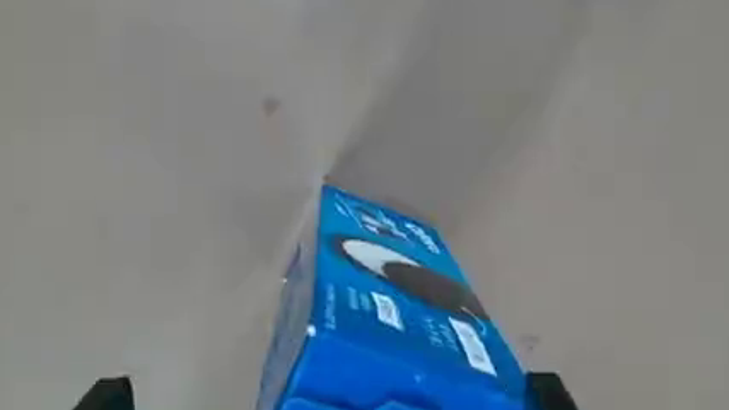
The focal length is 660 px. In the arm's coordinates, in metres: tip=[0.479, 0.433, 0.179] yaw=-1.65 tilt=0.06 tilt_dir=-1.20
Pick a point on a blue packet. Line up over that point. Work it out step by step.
Blue packet: pixel (384, 376)
Spot straight below the gripper: (334, 379)
Gap right in the image ≈ 0.012 m
Gap up in the image ≈ 0.004 m
Image right, in the arm's axes = (cos(yaw), sin(yaw)) = (cos(-1.65), sin(-1.65)) = (-0.079, -0.997)
Image up, in the arm's axes = (-sin(yaw), cos(yaw)) = (0.997, -0.079)
Move = gap right × image right + gap up × image up = 0.012 × (-0.079, -0.997) + 0.004 × (0.997, -0.079) = (0.003, -0.012) m
Target = tip + move = (0.479, 0.433) + (0.003, -0.012) = (0.482, 0.421) m
Length of the move = √(0.003² + (-0.012)²) = 0.012 m
Lined up before the move (within 0.02 m)? 0.012 < 0.02, so yes
